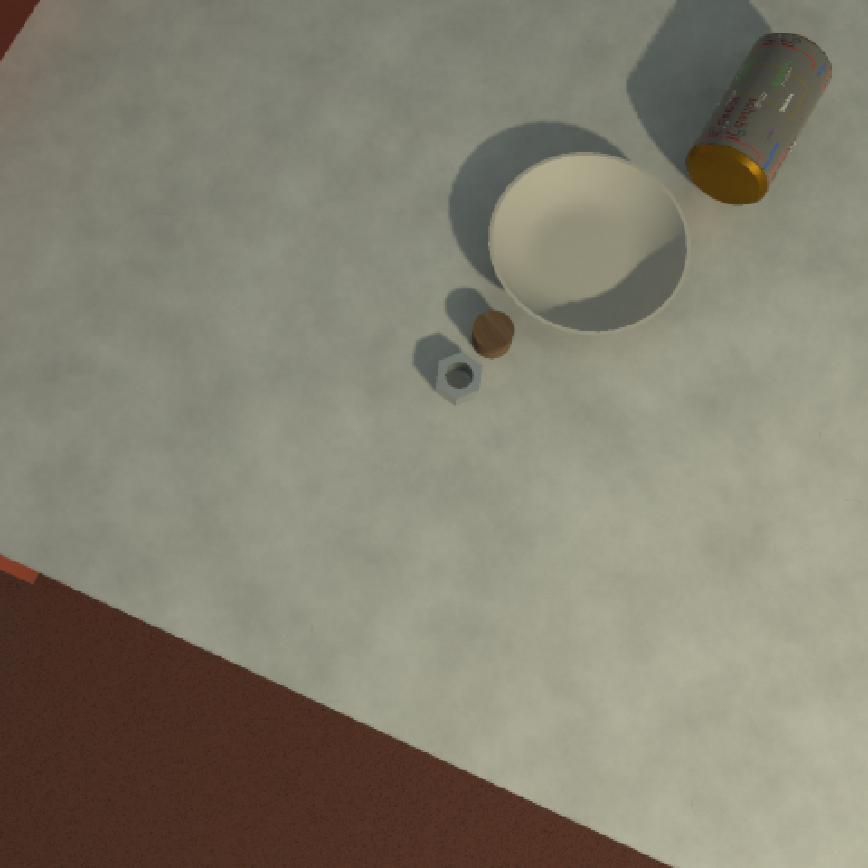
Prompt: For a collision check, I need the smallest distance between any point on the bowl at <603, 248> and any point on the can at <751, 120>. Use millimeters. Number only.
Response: 26

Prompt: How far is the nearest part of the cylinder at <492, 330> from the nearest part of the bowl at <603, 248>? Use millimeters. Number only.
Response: 12

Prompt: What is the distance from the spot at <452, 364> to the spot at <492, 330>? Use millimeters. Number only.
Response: 39

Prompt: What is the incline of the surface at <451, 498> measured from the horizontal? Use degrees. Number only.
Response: 0

